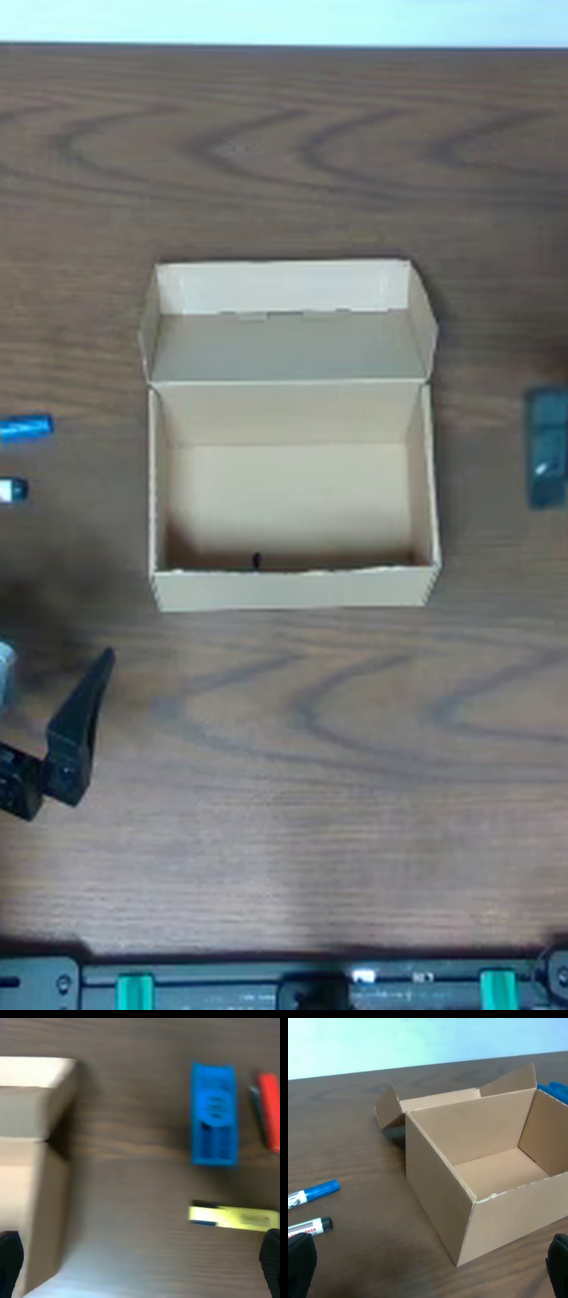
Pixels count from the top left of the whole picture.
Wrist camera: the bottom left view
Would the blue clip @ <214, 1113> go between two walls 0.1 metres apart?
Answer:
yep
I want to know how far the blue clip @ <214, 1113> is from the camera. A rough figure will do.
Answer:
It's 32 centimetres away.
